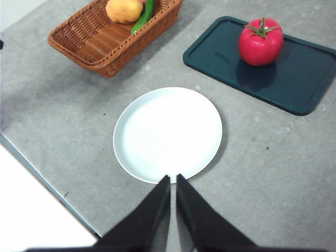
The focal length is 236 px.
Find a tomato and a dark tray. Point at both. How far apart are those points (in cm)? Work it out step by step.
Tomato: pixel (261, 42), depth: about 39.9 cm
Dark tray: pixel (294, 89), depth: about 40.8 cm
Gap in the image plane: about 9.8 cm
Depth gap = 40.8 - 39.9 = 0.9 cm
Straight-line distance = sqrt(gap in the image plane^2 + depth gap^2) = sqrt(9.8^2 + 0.9^2) = 9.8 cm
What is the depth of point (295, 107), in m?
0.389
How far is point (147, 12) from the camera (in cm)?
54.6
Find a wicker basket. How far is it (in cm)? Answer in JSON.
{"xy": [90, 47], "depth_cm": 57.0}
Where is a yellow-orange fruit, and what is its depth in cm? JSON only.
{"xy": [124, 9], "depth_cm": 52.2}
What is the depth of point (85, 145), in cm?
43.3
